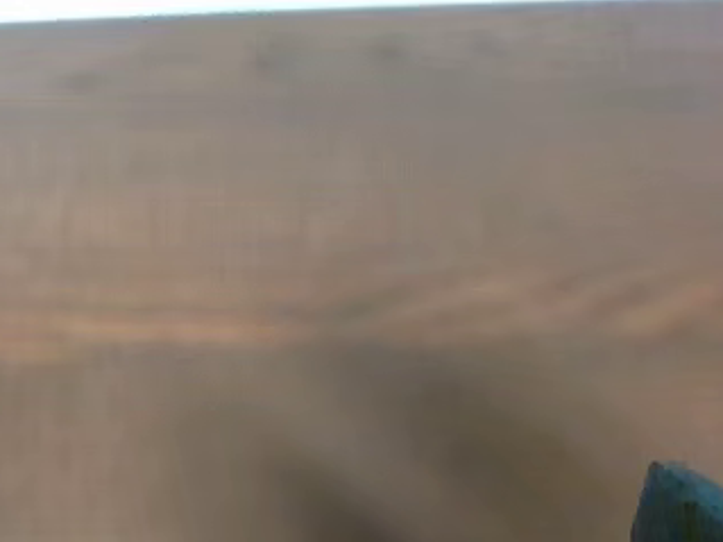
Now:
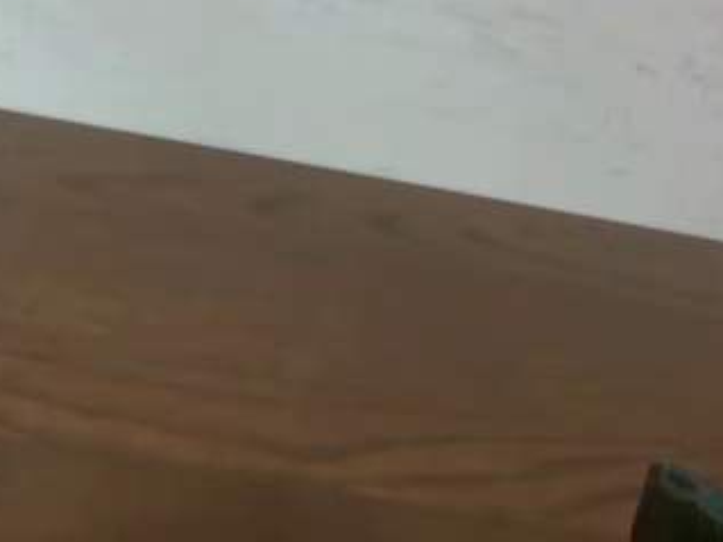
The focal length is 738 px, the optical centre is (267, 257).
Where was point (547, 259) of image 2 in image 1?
[559, 59]
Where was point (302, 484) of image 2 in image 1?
[338, 344]
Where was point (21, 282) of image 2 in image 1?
[49, 204]
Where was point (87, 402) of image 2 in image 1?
[133, 308]
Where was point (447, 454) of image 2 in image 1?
[470, 289]
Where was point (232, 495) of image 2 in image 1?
[277, 367]
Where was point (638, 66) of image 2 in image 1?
out of view
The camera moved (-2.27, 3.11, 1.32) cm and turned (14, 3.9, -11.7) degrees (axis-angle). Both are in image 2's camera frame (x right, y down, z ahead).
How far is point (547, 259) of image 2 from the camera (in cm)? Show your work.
Match in image 1: (559, 59)
Lens distortion: small
Corrected for the turn = (559, 59) rotated by (-14, -3.9, 11.7) degrees = (510, 300)
Parallax in y = 300 − 259 = 41 px
Pixels from centre = 300 − 257 = 43 px
Depth = (focal length × move down − pixels from centre × move ahead) / parallax = (738 × 3.11 − 43 × 1.32) / 41 = (2295.18 − 56.76) / 41 = 2238.42 / 41 = 54.6 cm
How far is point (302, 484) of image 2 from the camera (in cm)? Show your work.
Match in image 1: (338, 344)
Lens distortion: small
Corrected for the turn = (338, 344) rotated by (-14, -3.9, 11.7) degrees = (251, 543)
Parallax in y = 543 − 484 = 59 px
Pixels from centre = 543 − 257 = 286 px
Depth = (focal length × move down − pixels from centre × move ahead) / parallax = (738 × 3.11 − 286 × 1.32) / 59 = (2295.18 − 377.52) / 59 = 1917.66 / 59 = 32.5 cm
